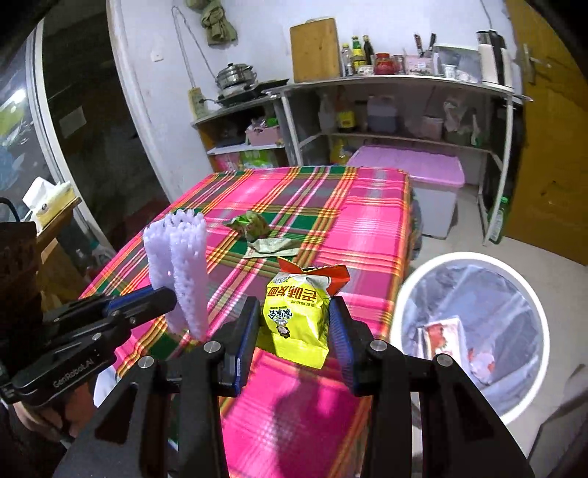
Estimate the true distance between the white bin at 467,331 and the green wrapper at 252,224.
(1) 128.4 cm (2) 87.0 cm (3) 58.9 cm (4) 39.9 cm
(4)
The spot at pixel 235,88 or the green wrapper at 252,224, farther from camera?
(1) the green wrapper at 252,224 (2) the spot at pixel 235,88
(2)
What depth would a depth sensor at the camera report for the yellow snack packet at 296,313?
(1) 16.1 cm (2) 36.2 cm (3) 24.1 cm (4) 10.7 cm
(4)
between the foam sleeve at 184,268 and the white bin at 467,331 which is further from camera
(1) the foam sleeve (2) the white bin
(2)
How far into the scene is the spot at pixel 197,371, counting from the camera?
(1) 6.3 cm (2) 2.9 cm
(1)
